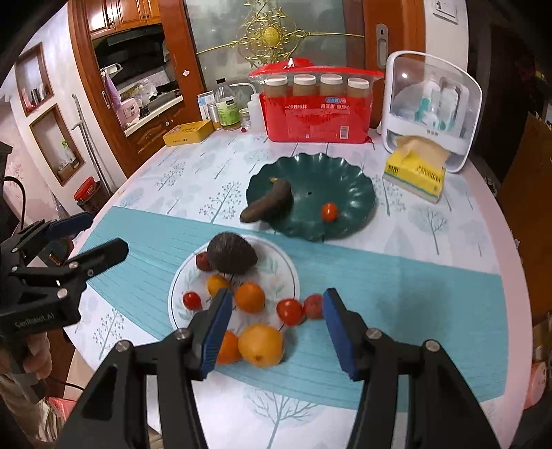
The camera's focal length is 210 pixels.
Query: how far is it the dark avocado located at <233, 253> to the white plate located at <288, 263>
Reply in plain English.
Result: I get 8.5 cm.
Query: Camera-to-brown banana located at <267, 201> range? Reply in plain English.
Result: Close to 33.2 cm.
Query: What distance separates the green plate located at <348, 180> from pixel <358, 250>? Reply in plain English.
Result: Just about 16.4 cm.
